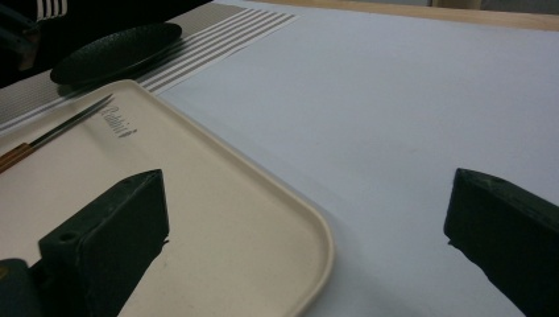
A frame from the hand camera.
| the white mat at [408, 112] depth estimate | 24 centimeters |
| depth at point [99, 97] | 37 centimeters |
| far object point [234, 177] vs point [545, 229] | point [234, 177] |
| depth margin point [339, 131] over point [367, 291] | 9 centimeters |
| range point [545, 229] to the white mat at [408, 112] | 19 centimeters |
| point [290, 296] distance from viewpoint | 15 centimeters |
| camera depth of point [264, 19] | 49 centimeters |
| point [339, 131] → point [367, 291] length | 13 centimeters |
